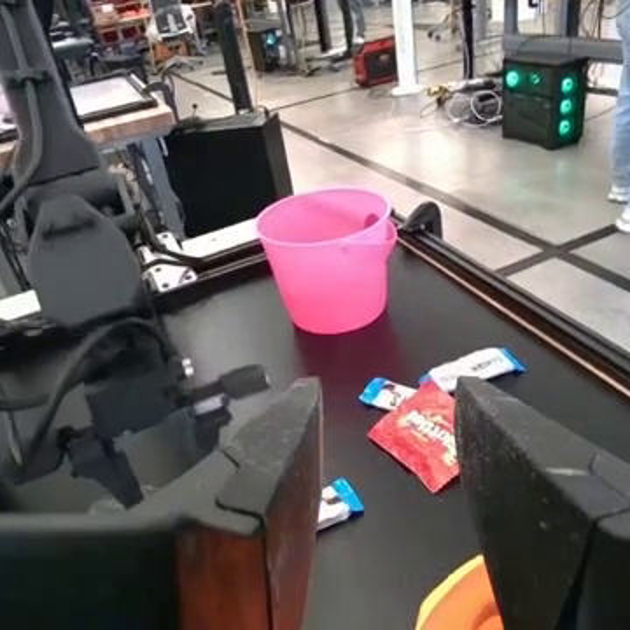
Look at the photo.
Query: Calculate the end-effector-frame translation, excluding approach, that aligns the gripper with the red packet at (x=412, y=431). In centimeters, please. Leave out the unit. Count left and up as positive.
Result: -5.1, -19.9
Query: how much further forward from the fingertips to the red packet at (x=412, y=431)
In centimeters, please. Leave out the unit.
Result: 30.2
